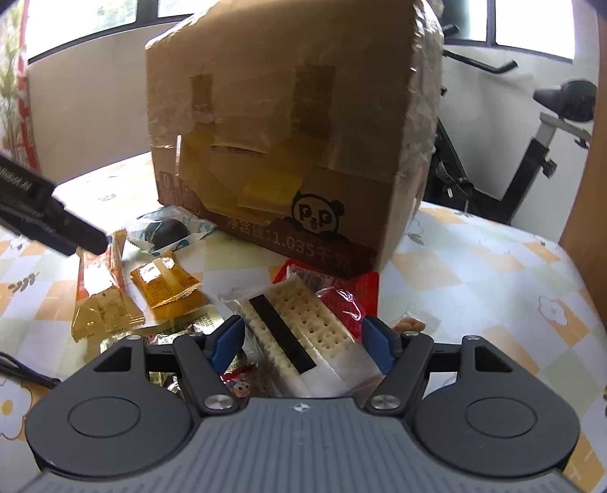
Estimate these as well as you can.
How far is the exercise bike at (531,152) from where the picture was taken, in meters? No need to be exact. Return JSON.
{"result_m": 0.57}
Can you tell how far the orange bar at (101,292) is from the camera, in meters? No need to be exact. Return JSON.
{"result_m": 0.15}
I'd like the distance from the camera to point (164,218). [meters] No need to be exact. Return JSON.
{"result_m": 0.26}
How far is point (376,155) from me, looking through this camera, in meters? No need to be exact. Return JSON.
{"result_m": 0.17}
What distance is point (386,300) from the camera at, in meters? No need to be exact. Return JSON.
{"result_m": 0.21}
